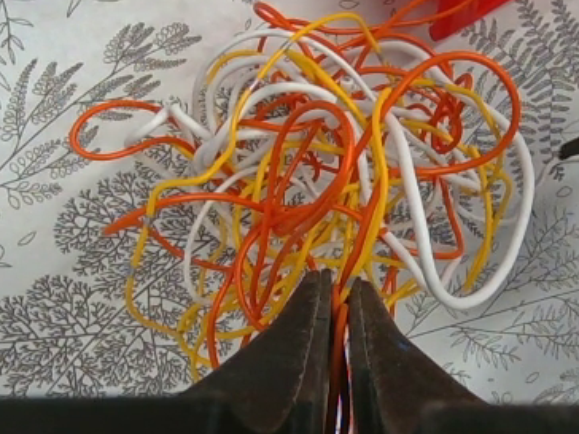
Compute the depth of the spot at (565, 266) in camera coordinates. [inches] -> 11.4 in.
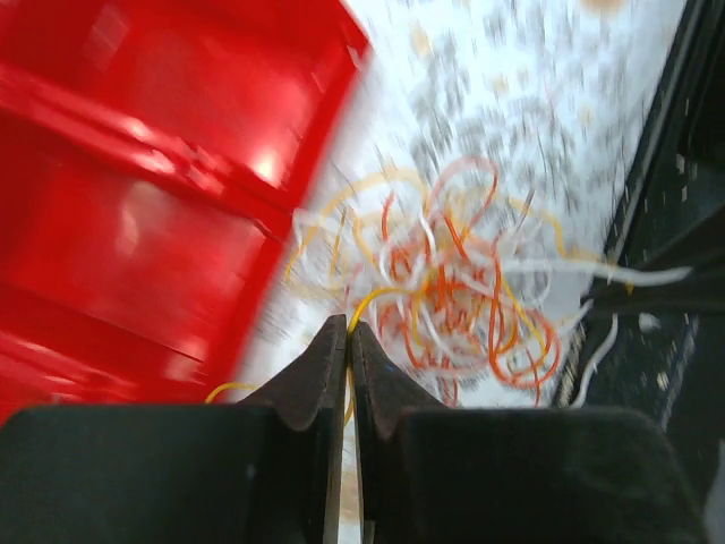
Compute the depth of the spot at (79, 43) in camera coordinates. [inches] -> 10.6 in.
